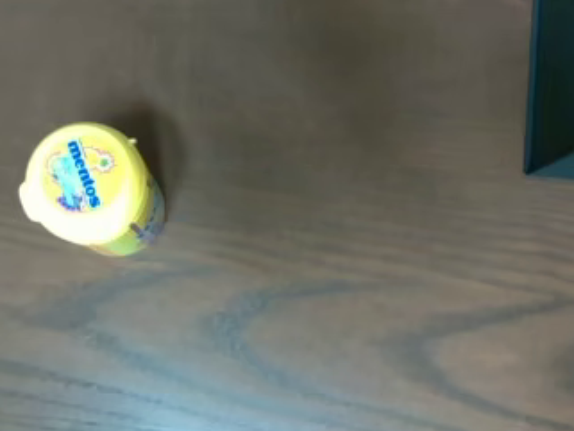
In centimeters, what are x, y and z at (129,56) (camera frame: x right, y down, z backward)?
(-10.0, -10.0, -36.4)

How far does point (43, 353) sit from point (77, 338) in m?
0.02

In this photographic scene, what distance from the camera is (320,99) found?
0.37 m

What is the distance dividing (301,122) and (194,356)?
0.513ft

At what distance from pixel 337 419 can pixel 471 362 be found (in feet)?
0.28

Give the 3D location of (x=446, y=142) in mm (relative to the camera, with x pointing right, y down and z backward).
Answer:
(95, -44, -370)

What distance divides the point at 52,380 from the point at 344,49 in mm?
270

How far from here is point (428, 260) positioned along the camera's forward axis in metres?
0.36

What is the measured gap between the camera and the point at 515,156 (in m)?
0.37

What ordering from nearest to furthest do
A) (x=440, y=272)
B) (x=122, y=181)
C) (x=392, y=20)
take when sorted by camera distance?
(x=122, y=181), (x=440, y=272), (x=392, y=20)

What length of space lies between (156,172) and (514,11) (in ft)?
0.80

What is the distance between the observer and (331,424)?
0.34 meters

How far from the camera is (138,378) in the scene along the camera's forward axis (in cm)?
33.1

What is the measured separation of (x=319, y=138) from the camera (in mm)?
364

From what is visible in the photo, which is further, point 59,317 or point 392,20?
point 392,20

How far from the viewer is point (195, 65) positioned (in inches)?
14.43

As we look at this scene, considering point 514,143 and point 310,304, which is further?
point 514,143

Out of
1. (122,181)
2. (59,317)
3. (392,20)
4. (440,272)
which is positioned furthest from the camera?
(392,20)

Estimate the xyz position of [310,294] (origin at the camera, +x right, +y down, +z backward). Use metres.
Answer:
(0.013, 0.047, -0.348)

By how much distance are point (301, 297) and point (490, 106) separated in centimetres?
16.5

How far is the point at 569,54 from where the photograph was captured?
0.34 meters

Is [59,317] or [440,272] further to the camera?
[440,272]

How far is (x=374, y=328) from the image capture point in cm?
34.7
